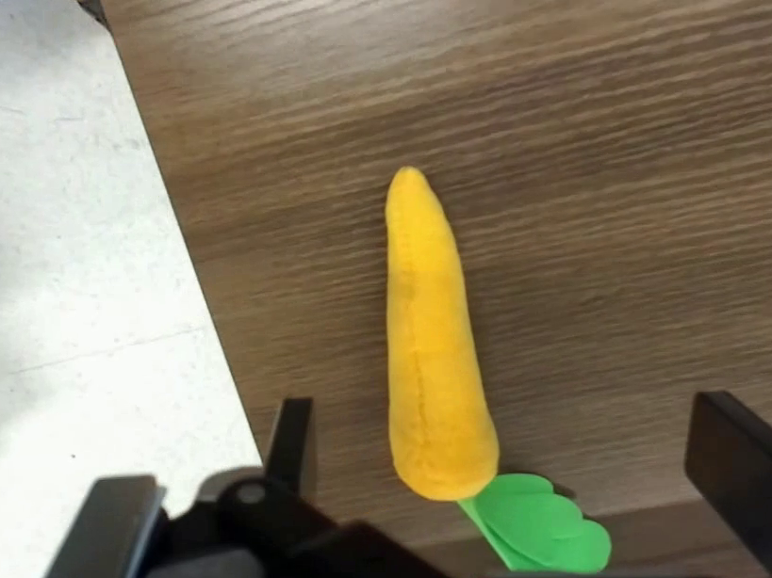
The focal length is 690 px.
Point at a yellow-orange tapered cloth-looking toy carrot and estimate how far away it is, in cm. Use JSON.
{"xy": [442, 426], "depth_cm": 21.2}
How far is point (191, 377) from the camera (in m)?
1.059
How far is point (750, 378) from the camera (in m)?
0.252
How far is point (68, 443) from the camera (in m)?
1.128
